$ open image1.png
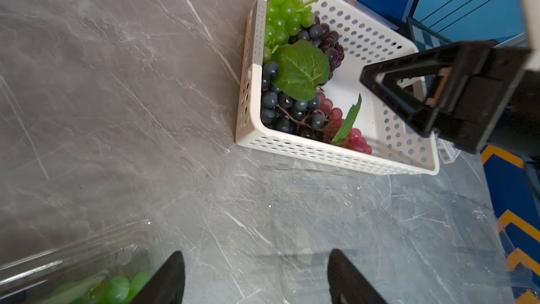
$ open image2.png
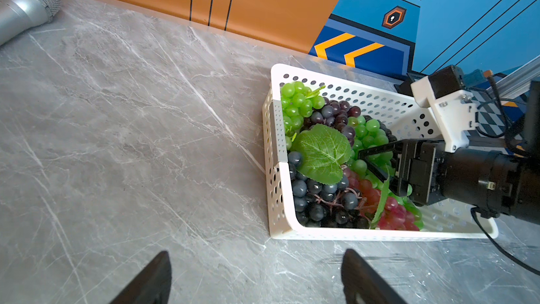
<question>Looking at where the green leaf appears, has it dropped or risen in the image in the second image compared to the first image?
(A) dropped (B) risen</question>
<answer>A</answer>
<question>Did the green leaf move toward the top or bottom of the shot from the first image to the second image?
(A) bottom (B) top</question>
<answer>A</answer>
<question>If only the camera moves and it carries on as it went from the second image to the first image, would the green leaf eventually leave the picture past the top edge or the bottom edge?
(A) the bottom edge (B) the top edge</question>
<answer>B</answer>
